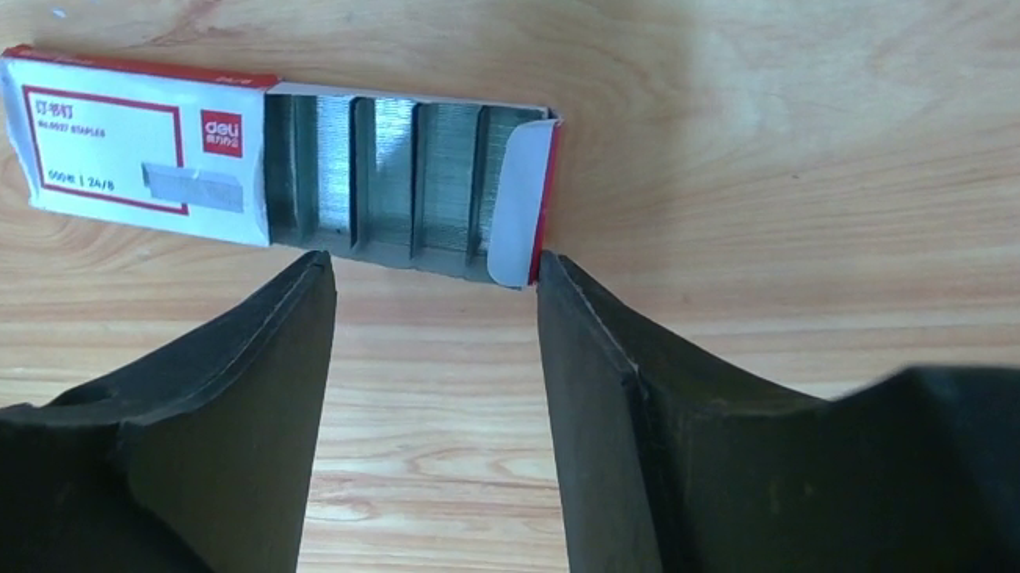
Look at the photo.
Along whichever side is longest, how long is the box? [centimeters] 12.8
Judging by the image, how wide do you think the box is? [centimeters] 3.8
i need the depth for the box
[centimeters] 14.9
